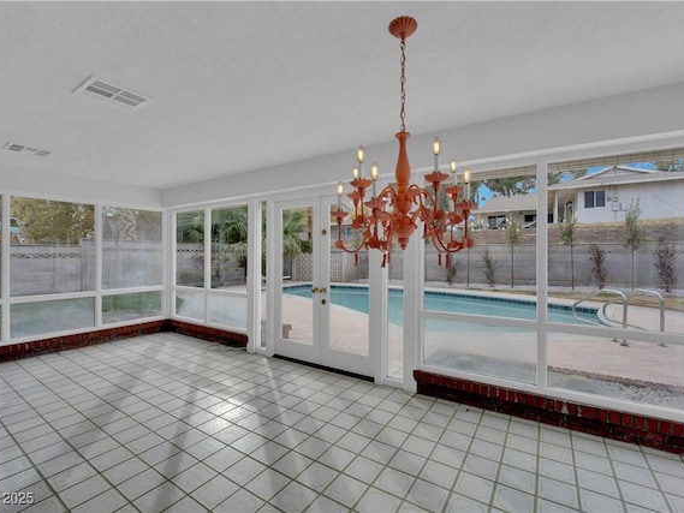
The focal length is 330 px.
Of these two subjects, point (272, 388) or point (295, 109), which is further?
point (272, 388)

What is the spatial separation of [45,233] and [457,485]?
5.98m

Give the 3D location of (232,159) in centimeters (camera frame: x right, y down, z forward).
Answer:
(-136, -121, 418)

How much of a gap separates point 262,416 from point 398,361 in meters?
1.54

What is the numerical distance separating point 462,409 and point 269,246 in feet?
10.2

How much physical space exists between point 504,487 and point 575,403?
1143 mm

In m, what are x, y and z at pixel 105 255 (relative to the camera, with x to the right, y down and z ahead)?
(-3.82, -0.02, 5.49)

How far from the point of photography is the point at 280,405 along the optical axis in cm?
314

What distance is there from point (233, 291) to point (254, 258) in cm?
73

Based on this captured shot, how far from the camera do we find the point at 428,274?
3.48 meters

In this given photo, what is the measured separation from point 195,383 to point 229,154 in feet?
8.63

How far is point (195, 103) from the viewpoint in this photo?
2655 millimetres

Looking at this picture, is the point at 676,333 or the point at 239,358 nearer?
the point at 676,333

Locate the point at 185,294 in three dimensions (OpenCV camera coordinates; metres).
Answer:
(-2.77, 0.69, 6.00)

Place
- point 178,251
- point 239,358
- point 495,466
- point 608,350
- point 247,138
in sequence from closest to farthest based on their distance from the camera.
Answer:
point 495,466
point 608,350
point 247,138
point 239,358
point 178,251

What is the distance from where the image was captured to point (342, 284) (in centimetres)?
411

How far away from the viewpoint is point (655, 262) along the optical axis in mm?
2572

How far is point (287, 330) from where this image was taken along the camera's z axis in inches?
181

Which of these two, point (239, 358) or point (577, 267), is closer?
point (577, 267)

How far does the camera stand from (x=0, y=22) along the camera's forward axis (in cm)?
173

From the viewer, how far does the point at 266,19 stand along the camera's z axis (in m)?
1.68

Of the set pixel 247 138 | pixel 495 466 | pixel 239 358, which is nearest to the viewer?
pixel 495 466

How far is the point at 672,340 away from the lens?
2.43 meters
